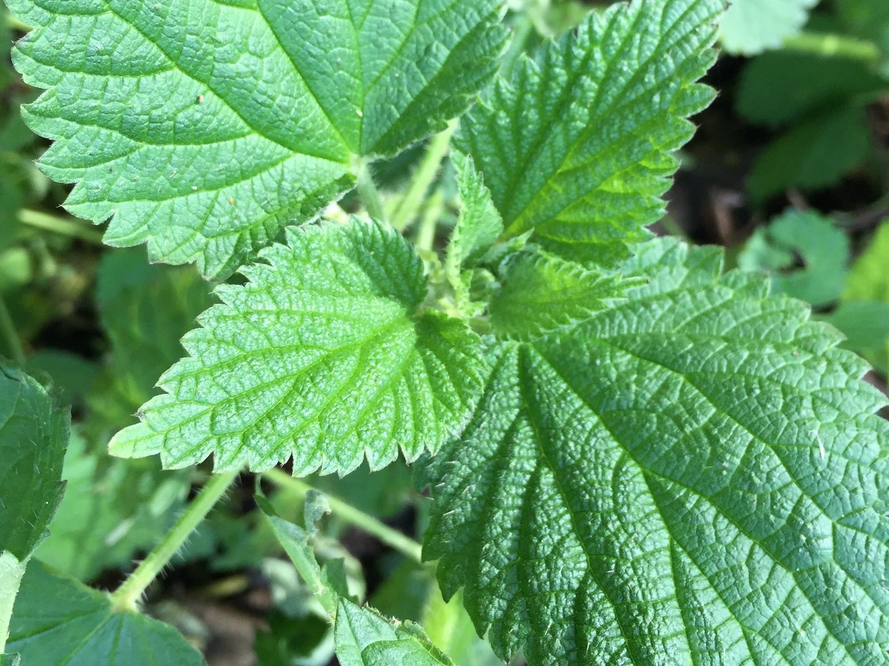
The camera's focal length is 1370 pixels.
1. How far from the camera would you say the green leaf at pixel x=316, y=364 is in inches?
7.0
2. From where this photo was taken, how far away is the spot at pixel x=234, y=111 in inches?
7.3
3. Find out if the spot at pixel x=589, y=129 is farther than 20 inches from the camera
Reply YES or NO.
NO
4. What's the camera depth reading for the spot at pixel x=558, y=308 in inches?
7.2
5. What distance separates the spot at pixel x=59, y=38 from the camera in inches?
6.8
